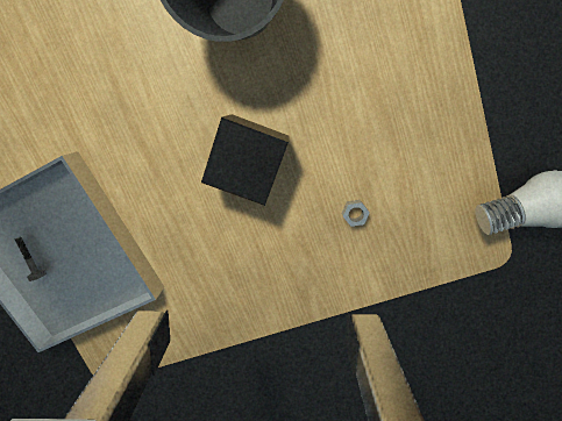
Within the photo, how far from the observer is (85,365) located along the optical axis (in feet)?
1.253

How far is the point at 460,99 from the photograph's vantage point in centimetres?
29.4

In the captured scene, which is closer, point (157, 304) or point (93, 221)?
point (93, 221)

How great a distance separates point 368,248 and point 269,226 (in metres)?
0.089

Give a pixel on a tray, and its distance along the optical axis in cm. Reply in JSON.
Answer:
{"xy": [64, 252], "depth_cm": 34.0}

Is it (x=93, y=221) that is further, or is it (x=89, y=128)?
(x=93, y=221)

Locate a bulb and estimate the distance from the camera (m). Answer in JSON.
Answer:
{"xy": [534, 204], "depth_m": 0.280}

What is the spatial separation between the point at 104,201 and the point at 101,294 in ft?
0.305

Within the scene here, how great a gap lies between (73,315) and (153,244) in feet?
0.358

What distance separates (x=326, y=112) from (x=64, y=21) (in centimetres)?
21.2

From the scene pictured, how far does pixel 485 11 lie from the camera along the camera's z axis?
27.8cm

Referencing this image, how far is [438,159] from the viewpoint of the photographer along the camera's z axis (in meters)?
0.308

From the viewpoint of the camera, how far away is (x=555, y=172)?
283 mm

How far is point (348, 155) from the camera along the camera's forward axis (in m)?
0.310

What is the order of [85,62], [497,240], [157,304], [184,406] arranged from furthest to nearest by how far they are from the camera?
[184,406] > [157,304] > [497,240] > [85,62]

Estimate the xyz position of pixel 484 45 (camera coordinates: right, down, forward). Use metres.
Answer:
(0.154, -0.125, 0.285)

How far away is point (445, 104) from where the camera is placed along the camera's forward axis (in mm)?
296

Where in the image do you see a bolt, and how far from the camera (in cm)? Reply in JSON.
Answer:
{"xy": [29, 261], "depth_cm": 33.3}

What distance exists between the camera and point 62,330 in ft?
1.194

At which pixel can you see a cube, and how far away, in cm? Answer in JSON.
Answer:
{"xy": [244, 158], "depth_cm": 26.4}

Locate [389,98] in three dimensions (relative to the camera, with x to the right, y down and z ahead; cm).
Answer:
(8.5, -8.8, 29.6)

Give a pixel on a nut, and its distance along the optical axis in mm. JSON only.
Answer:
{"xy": [360, 218], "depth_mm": 320}
